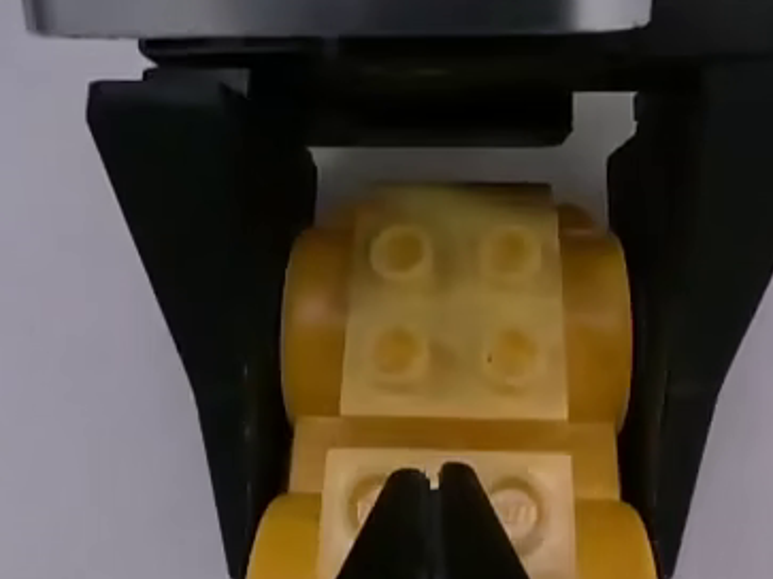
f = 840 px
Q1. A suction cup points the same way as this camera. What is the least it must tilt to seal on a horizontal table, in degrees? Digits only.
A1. 29

